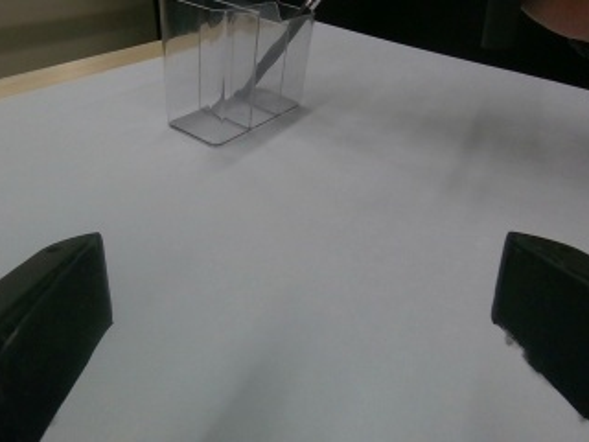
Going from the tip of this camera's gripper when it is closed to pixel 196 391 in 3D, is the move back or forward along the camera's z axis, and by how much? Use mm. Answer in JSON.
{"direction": "forward", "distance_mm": 50}

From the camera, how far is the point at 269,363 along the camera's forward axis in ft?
0.59

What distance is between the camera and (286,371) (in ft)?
0.58

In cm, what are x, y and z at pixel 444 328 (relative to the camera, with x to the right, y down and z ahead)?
(7.6, 5.5, 21.0)

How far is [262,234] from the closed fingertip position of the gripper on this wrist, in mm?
132

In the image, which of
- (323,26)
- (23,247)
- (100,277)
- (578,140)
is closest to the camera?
(100,277)

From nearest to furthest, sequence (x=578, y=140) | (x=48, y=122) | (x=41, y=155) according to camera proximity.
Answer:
(x=41, y=155) → (x=48, y=122) → (x=578, y=140)

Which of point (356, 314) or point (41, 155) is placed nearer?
point (356, 314)

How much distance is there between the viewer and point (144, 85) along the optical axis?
0.39 metres

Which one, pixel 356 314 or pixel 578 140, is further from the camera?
pixel 578 140

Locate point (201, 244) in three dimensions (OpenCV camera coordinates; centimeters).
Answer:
(-5.5, 1.3, 23.0)

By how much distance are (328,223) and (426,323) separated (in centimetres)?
8.5

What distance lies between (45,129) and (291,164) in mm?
199

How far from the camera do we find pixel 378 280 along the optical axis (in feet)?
0.75

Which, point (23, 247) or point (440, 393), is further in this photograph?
point (23, 247)

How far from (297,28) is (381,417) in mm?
294

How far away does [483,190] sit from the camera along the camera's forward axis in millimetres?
320

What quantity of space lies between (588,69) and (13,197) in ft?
2.34

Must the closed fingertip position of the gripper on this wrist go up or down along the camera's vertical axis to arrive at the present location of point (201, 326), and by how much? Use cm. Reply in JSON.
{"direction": "down", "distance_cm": 4.3}

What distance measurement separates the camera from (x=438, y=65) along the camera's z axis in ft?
1.81

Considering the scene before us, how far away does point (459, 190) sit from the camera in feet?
1.03

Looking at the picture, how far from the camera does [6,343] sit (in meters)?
0.05

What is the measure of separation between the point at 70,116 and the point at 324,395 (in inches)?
11.81

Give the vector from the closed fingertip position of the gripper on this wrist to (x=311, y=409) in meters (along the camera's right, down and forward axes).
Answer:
(0.007, 0.071, 0.052)

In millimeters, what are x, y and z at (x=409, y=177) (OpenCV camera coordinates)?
(89, -34, 321)

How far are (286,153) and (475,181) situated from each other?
153mm

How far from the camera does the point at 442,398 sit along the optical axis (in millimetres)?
180
